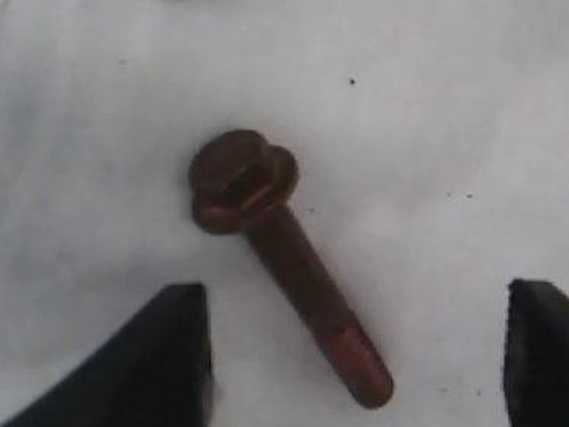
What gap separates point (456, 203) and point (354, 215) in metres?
0.027

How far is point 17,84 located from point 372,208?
74 millimetres

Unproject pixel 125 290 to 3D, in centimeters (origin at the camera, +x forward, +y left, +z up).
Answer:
(14.2, 2.8, -1.4)

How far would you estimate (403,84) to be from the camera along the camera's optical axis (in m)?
0.152

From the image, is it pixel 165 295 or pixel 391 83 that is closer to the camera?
pixel 165 295

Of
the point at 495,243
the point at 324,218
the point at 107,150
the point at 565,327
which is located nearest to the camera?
the point at 565,327

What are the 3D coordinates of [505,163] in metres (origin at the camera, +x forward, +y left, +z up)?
(0.172, -0.052, 0.011)

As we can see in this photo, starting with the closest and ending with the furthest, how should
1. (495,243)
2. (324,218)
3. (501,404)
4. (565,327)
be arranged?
1. (565,327)
2. (324,218)
3. (495,243)
4. (501,404)

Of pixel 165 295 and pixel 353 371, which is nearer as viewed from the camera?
pixel 165 295

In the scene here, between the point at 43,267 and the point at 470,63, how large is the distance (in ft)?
0.308

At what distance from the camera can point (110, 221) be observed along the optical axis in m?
0.136

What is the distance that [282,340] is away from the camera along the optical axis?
162 mm

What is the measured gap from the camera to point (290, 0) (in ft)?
0.445

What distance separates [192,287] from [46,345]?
3.8 centimetres

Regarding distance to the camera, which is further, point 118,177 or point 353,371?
point 353,371

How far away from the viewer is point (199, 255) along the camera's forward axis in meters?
0.146

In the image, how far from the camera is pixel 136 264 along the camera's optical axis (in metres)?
0.141

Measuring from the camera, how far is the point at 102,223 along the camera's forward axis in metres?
0.136

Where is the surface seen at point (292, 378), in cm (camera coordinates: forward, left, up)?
(16.6, -0.2, -3.5)

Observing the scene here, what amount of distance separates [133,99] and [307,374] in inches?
2.87

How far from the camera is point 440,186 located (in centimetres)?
16.6

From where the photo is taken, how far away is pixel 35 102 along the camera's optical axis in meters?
0.124

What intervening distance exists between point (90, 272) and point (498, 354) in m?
0.107
